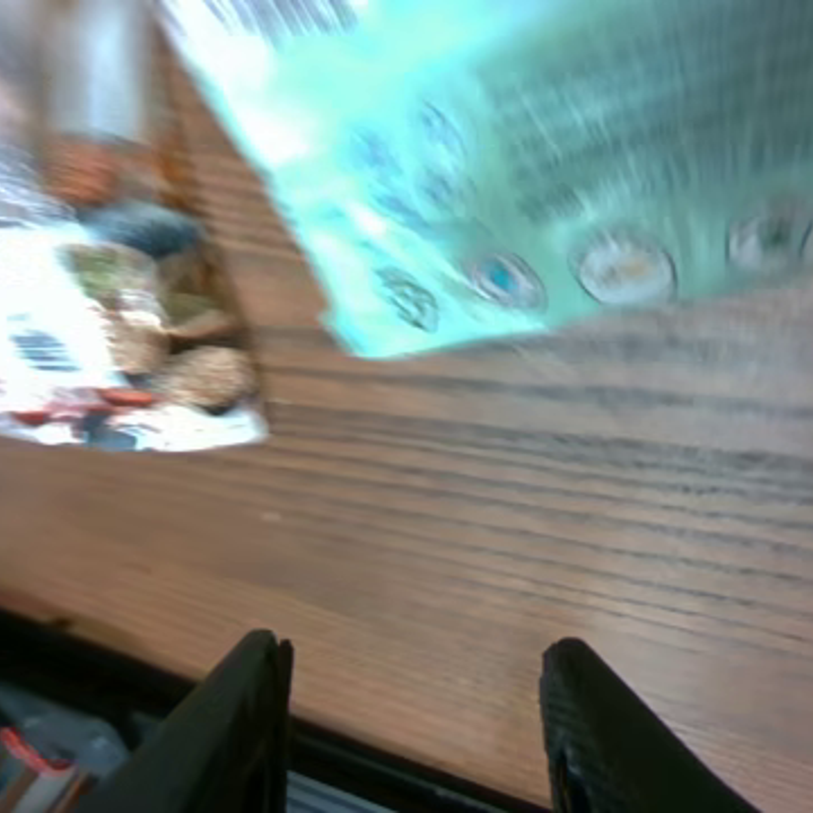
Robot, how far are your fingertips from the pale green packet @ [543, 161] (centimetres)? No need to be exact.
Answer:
7 centimetres
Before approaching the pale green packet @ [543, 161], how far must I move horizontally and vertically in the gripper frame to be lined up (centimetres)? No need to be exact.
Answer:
right by 1 centimetre; up by 6 centimetres
